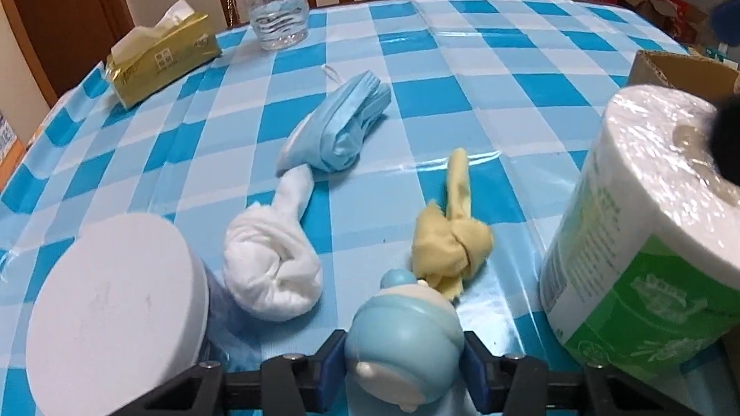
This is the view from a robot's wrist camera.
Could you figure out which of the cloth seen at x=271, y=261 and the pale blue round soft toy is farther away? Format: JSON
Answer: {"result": "cloth"}
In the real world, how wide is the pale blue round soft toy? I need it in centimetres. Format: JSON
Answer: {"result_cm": 4.2}
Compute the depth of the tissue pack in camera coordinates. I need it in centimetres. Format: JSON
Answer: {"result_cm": 34.0}
